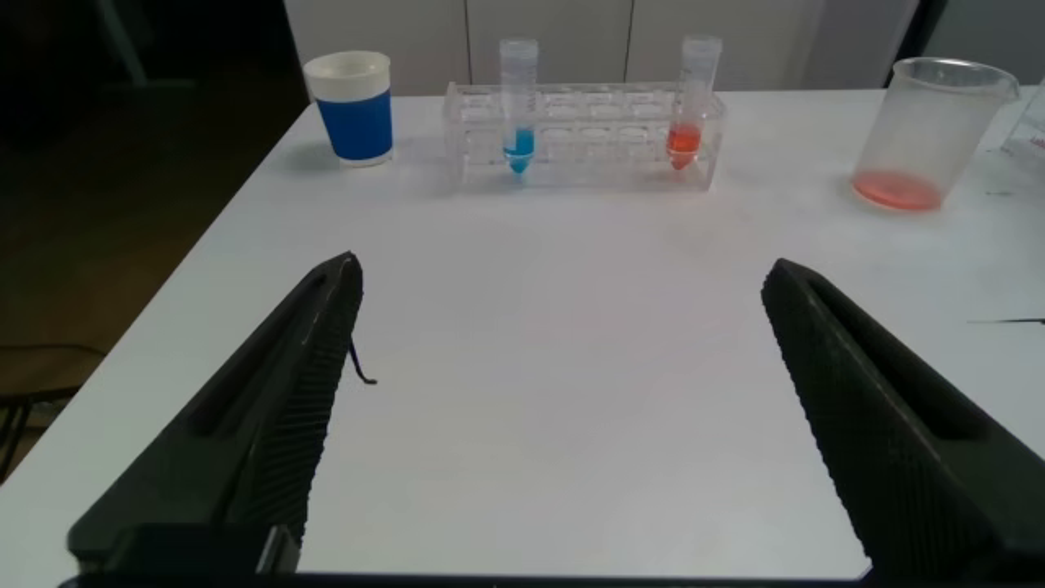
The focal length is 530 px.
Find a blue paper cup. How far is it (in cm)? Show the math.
Position in the image: (350, 80)
Edge pixels: (346, 53), (350, 164)
Apparent span = √((350 − 346)² + (164 − 53)²) = 111 px
Actual span ≈ 10.6 cm
Distance from the camera = focal length × actual span ÷ apparent span = 530 × 10.6 ÷ 111 = 50.6 cm
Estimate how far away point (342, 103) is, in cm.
47.6
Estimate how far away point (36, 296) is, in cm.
160.7
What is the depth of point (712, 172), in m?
0.46
